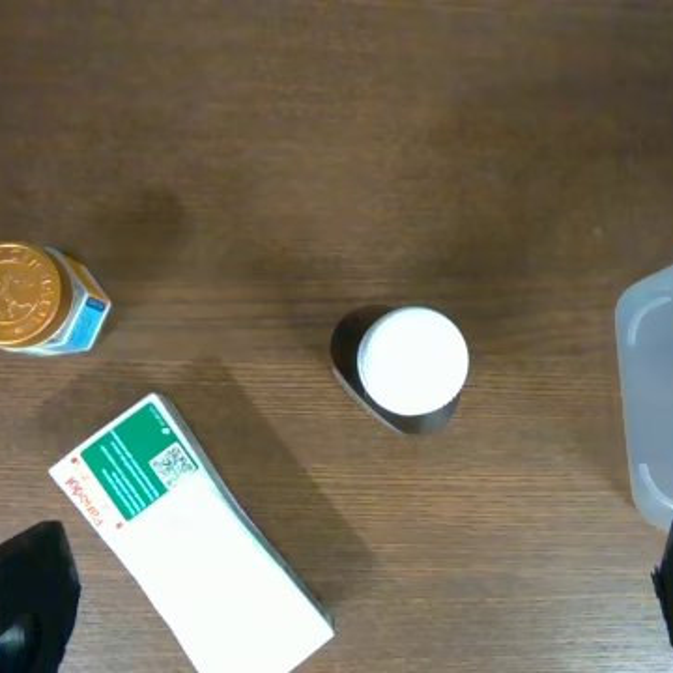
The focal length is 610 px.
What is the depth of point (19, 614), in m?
0.080
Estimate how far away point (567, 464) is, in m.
0.277
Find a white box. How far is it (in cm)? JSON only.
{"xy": [195, 544], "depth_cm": 23.5}
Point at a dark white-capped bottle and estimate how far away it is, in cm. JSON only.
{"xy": [410, 365], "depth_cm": 16.4}
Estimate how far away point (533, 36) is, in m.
0.301
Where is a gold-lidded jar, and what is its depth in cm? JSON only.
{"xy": [19, 296], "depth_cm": 22.1}
